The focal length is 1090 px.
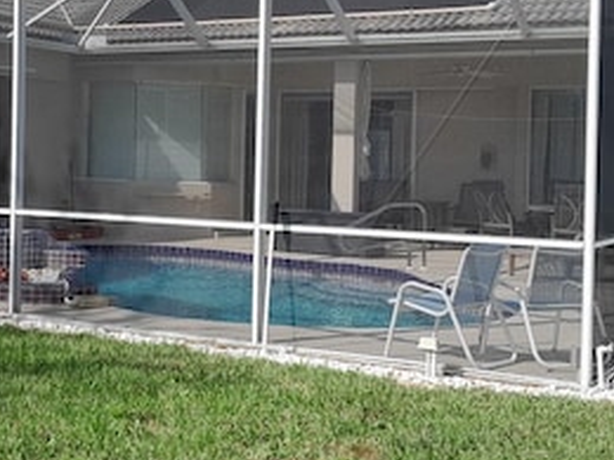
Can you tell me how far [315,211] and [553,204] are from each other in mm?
2620

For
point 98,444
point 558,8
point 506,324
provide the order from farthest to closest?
point 558,8, point 506,324, point 98,444

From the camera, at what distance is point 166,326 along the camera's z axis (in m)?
8.34

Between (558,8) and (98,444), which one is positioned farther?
(558,8)

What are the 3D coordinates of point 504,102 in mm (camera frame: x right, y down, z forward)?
(2397, -1585, 13851)

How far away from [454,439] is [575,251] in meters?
1.84

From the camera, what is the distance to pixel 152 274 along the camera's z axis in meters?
9.89

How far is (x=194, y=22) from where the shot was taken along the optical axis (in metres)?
13.6

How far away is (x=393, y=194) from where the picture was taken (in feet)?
43.8

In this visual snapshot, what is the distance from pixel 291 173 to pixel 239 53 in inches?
67.8

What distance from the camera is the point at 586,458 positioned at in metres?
5.27

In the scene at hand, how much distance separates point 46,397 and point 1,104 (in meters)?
9.02

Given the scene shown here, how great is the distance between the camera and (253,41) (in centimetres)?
1391

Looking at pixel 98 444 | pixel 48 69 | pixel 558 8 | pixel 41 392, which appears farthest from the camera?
pixel 48 69

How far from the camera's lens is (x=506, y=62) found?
1372 cm

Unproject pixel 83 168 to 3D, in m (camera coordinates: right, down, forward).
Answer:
(-3.14, -0.86, 15.17)

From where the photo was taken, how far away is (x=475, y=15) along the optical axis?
12.7m

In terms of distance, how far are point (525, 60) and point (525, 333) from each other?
21.0ft

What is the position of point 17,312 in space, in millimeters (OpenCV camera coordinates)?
(-2278, 659, 8467)

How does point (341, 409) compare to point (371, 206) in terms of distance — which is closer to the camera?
point (341, 409)

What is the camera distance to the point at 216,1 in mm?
13131

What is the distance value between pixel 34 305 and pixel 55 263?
26.8 inches

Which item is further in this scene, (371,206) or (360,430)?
(371,206)
